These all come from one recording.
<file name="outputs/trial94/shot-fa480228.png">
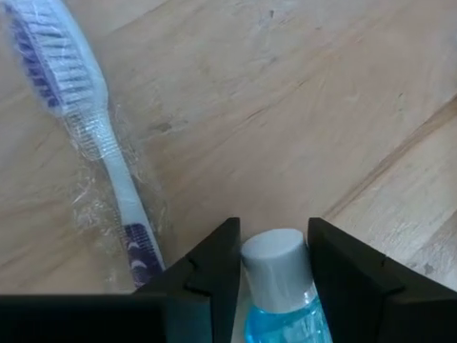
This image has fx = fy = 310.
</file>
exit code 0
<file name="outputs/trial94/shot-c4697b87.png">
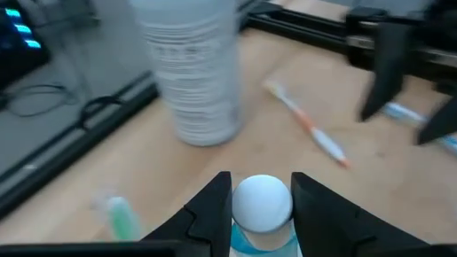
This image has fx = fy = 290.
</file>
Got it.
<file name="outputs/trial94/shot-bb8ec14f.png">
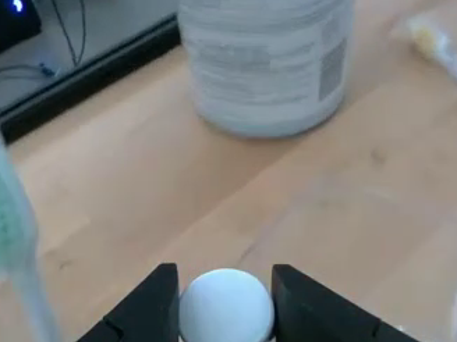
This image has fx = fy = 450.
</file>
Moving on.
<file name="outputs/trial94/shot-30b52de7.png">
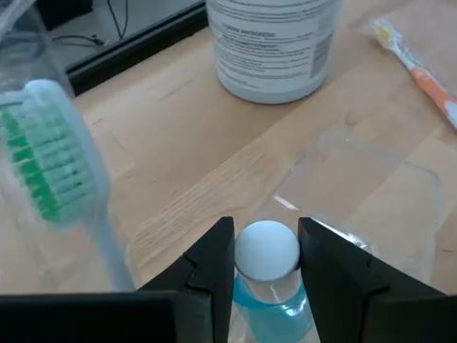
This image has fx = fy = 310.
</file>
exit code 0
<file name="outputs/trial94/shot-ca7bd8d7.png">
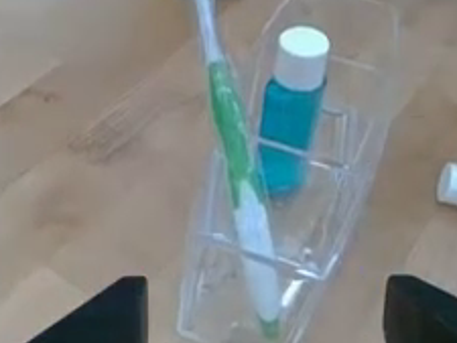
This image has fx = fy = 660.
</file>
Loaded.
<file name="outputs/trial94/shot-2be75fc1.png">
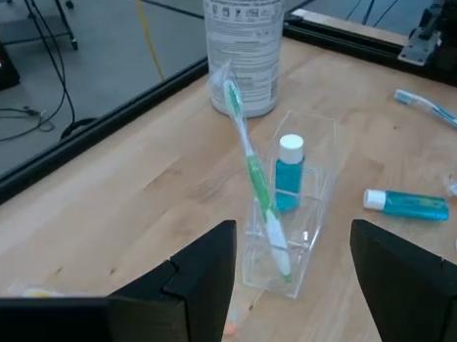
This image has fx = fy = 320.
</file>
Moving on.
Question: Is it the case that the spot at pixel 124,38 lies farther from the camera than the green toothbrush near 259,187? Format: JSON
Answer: {"estimate": true}

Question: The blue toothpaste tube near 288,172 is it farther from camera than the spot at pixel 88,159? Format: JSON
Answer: {"estimate": false}

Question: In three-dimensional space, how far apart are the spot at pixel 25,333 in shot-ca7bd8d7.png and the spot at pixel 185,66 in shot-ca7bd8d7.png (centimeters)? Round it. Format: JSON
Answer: {"estimate_cm": 20}

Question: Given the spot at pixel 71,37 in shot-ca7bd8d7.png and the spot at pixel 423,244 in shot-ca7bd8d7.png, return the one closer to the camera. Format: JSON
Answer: {"estimate": "spot at pixel 423,244 in shot-ca7bd8d7.png"}

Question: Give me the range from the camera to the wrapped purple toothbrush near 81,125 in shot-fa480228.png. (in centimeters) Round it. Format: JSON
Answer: {"estimate_cm": 8}

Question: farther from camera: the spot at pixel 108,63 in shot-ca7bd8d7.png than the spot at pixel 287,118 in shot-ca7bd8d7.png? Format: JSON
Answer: {"estimate": true}

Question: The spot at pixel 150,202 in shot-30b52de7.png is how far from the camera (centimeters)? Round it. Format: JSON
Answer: {"estimate_cm": 22}

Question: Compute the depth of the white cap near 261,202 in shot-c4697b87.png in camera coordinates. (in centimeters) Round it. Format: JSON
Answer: {"estimate_cm": 10}

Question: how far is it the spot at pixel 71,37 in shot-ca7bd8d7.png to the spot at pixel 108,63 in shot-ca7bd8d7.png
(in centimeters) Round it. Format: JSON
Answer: {"estimate_cm": 3}

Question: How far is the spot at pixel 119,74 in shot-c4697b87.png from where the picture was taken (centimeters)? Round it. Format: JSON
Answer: {"estimate_cm": 202}

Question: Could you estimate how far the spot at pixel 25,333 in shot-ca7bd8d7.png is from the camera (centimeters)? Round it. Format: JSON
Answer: {"estimate_cm": 29}

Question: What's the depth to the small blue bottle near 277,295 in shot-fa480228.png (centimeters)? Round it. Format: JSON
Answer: {"estimate_cm": 9}

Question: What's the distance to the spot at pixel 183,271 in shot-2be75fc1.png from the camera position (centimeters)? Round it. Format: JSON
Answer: {"estimate_cm": 7}

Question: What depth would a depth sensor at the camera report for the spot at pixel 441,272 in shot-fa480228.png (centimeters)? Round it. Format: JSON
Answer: {"estimate_cm": 13}

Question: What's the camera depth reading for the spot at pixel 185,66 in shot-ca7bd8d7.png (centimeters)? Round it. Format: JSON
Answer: {"estimate_cm": 42}

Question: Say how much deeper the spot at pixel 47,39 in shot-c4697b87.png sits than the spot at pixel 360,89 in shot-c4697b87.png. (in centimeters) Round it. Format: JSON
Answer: {"estimate_cm": 200}

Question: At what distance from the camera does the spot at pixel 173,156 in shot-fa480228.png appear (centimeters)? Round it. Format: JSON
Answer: {"estimate_cm": 9}

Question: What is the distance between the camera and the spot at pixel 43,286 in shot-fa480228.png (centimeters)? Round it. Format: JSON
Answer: {"estimate_cm": 9}

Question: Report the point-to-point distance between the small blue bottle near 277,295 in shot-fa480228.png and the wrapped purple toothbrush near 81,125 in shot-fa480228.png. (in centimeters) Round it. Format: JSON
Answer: {"estimate_cm": 7}

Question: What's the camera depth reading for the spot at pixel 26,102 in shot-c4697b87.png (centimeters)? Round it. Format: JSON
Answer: {"estimate_cm": 191}

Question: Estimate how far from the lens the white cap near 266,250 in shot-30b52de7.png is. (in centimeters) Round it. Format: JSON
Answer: {"estimate_cm": 10}

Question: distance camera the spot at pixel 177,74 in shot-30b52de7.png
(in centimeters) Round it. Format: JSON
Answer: {"estimate_cm": 30}

